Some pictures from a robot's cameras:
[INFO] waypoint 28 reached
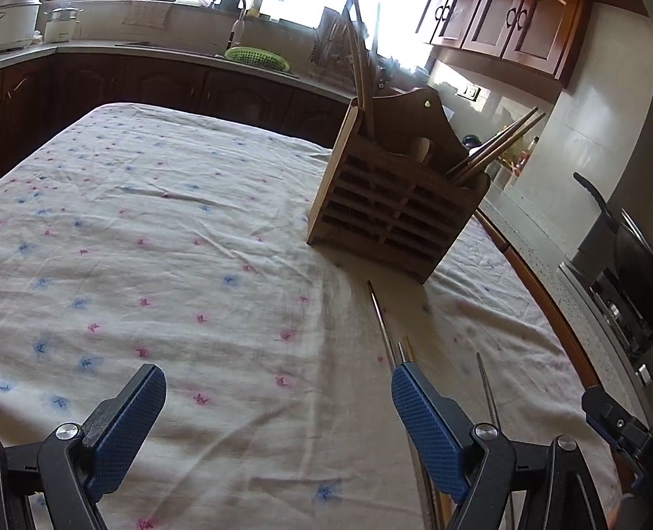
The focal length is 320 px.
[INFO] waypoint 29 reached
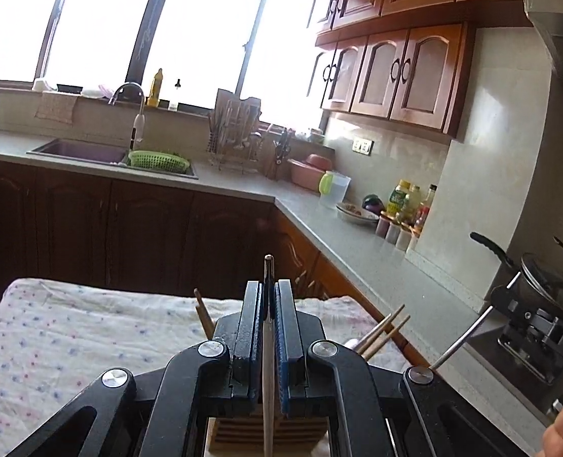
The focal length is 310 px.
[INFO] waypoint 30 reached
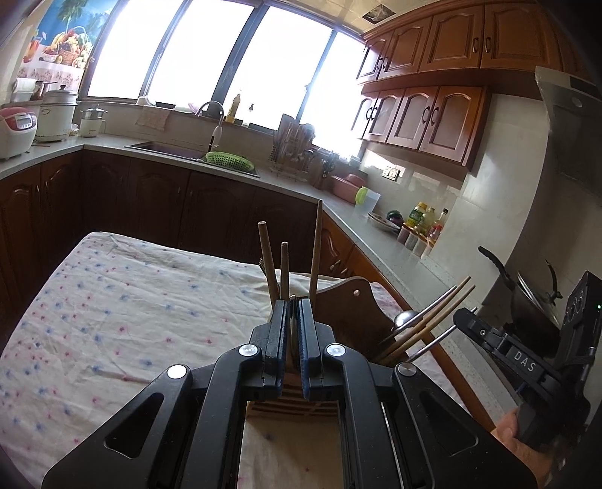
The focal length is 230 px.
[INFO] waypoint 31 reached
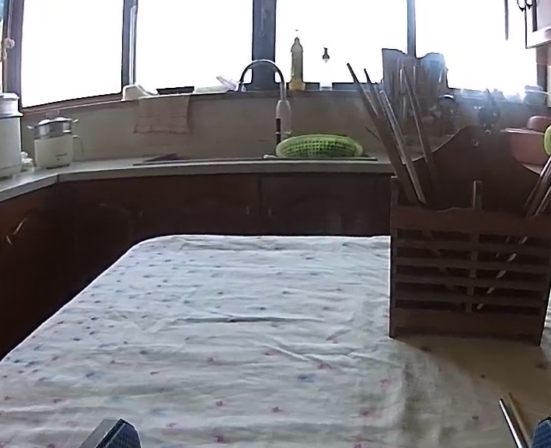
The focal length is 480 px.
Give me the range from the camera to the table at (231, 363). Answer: The distance between the lens and the table at (231, 363) is 359 millimeters.
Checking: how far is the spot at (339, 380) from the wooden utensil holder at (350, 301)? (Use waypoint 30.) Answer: A straight line from the spot at (339, 380) to the wooden utensil holder at (350, 301) would be 160 millimeters long.
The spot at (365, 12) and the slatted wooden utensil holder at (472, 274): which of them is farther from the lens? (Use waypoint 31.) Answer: Given the spot at (365, 12) and the slatted wooden utensil holder at (472, 274), the farther one from the lens is the spot at (365, 12).
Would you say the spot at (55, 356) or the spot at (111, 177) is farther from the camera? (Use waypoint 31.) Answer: Of the spot at (55, 356) and the spot at (111, 177), the one farther from the camera is the spot at (111, 177).
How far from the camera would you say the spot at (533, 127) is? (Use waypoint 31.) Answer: From where the picture was taken, the spot at (533, 127) is about 1674 millimeters away.
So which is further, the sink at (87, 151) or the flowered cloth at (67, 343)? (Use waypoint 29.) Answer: Of the two, the sink at (87, 151) and the flowered cloth at (67, 343), the farther is the sink.
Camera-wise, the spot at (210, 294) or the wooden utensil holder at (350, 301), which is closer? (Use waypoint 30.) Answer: Comparing how far the spot at (210, 294) and the wooden utensil holder at (350, 301) are from the camera, the nearer is the wooden utensil holder at (350, 301).
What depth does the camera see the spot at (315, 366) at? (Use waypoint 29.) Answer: The range from the camera to the spot at (315, 366) is 77 millimeters.
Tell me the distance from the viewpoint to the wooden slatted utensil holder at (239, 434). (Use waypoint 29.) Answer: Along the camera's viewing axis, the wooden slatted utensil holder at (239, 434) is 302 millimeters out.
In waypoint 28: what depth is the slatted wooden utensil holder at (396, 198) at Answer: The z-distance from the camera to the slatted wooden utensil holder at (396, 198) is 287 millimeters.
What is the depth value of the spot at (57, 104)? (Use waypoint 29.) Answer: Seen from the camera, the spot at (57, 104) lies at a depth of 1294 millimeters.
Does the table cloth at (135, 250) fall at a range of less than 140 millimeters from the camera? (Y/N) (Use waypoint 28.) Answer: N
